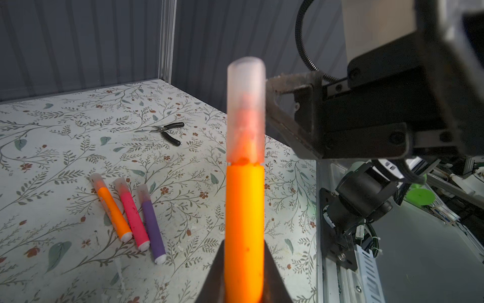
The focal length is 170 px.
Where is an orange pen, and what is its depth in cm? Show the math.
Pixel: (241, 177)
Opposite edges: (226, 179), (263, 180)
Size in the image = sqrt((263 - 226)^2 + (180 - 179)^2) = 37 px
True size ≈ 1.4 cm
Depth = focal length * true size / size in the image = 170 * 1.4 / 37 = 6.4 cm
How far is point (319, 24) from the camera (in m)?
0.51
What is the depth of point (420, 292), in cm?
34.6
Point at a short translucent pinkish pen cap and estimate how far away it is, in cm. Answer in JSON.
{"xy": [121, 186], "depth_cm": 29.2}
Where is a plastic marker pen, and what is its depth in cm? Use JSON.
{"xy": [140, 235], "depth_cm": 24.4}
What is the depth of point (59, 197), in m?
0.26
